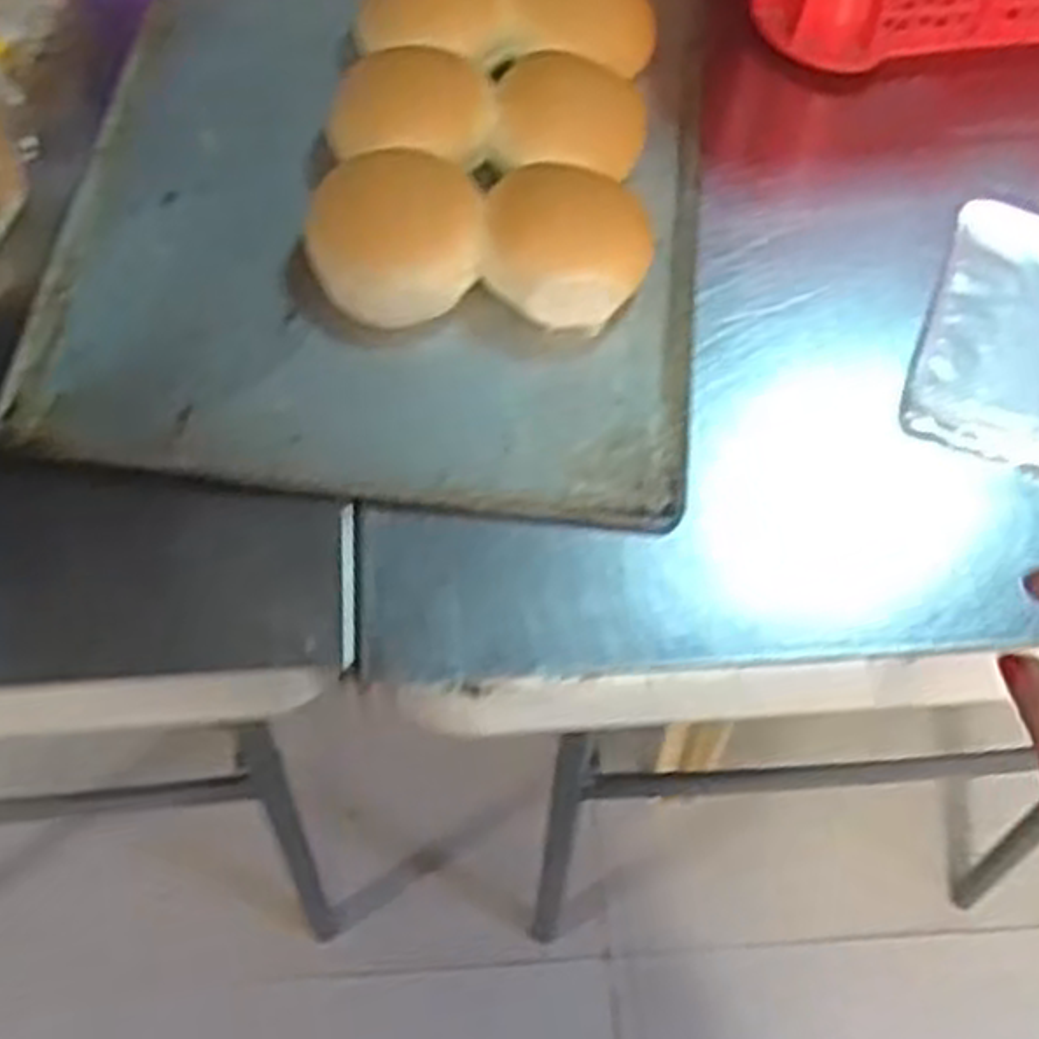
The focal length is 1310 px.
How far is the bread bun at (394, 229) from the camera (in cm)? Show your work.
Edges: (303, 240), (483, 240)
Physical span ≈ 9.1 cm
Apparent span = 483 - 303 = 180 px
Depth = focal length · physical span / apparent span = 1310 · 9.1 / 180 = 66.2 cm
